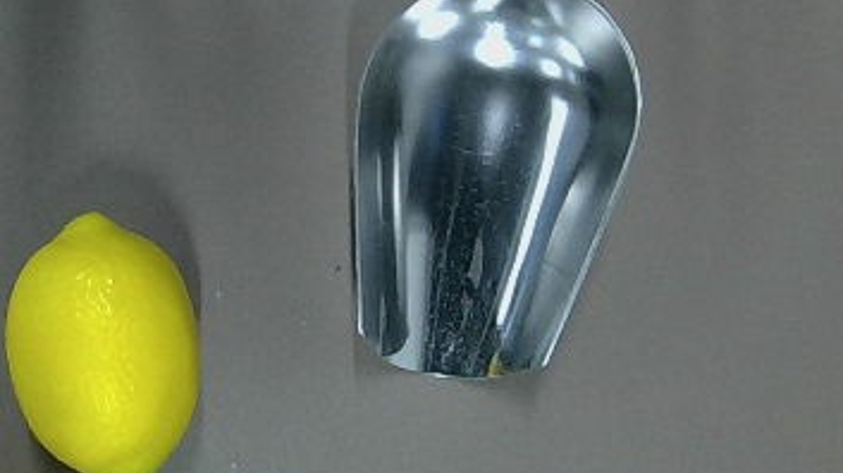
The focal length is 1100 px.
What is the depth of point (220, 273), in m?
0.414
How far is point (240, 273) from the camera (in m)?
0.414
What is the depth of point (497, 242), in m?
0.391
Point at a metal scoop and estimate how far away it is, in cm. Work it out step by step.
Position in the image: (497, 101)
Opposite edges: (415, 3), (635, 76)
Size in the image = sqrt((635 - 415)^2 + (76 - 3)^2) = 232 px
Actual size: about 7.9 cm
Distance from the camera = focal length * actual size / size in the image = 1100 * 7.9 / 232 = 37.5 cm
